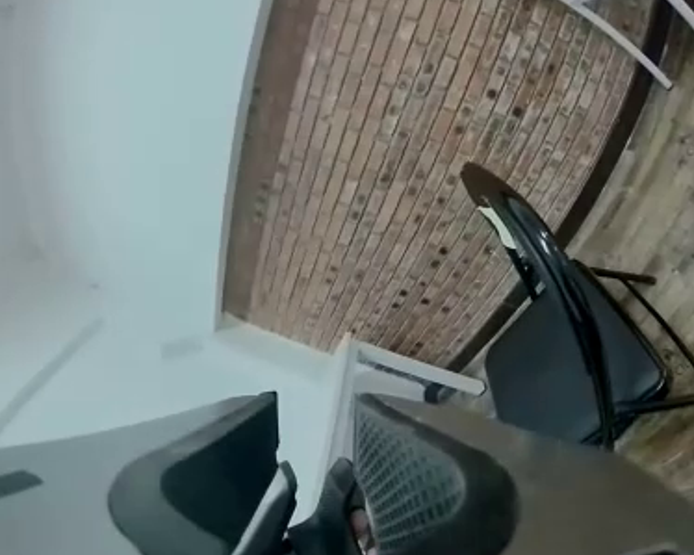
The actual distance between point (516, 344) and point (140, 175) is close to 1484 mm.
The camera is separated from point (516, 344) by 662 mm.
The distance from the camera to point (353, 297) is 1345 mm.
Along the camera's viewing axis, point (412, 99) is 839 mm out.
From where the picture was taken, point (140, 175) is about 959 mm away.
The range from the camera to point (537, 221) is 256 mm.
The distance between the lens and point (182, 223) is 1070 mm.
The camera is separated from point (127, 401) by 1050 mm.
